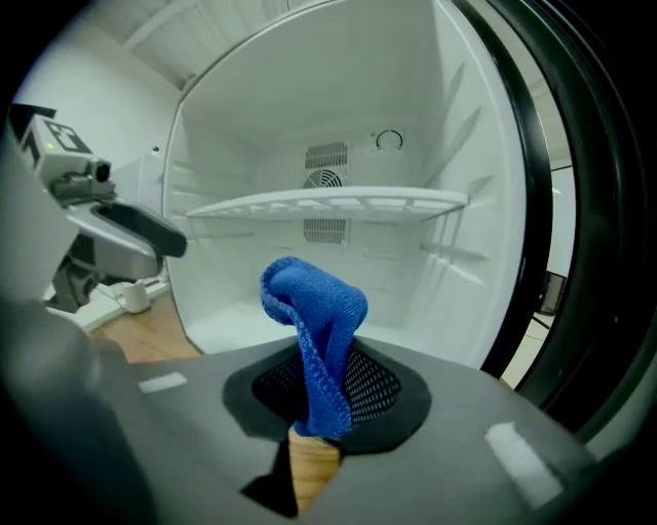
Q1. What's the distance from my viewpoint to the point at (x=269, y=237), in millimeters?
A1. 354 millimeters.

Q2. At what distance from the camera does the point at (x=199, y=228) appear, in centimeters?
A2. 22.6 centimeters.

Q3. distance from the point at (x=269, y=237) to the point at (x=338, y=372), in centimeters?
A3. 33.6 centimeters.

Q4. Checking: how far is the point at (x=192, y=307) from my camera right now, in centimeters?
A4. 22.1 centimeters.

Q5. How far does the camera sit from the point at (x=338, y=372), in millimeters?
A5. 81 millimeters.

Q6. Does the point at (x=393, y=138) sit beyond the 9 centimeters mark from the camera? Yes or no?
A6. Yes.

